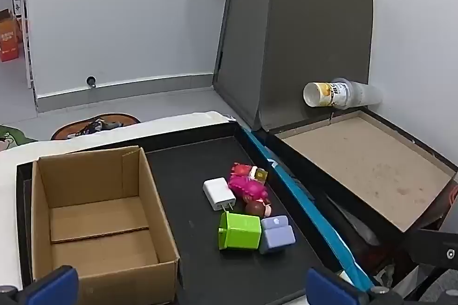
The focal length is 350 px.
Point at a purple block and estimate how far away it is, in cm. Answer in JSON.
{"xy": [278, 237], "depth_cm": 47.5}
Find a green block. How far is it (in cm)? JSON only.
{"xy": [239, 231], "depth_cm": 47.0}
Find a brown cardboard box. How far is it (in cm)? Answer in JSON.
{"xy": [99, 220], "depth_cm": 50.2}
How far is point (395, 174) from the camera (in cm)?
71.0
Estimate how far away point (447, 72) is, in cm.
69.5
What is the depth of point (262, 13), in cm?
134.2
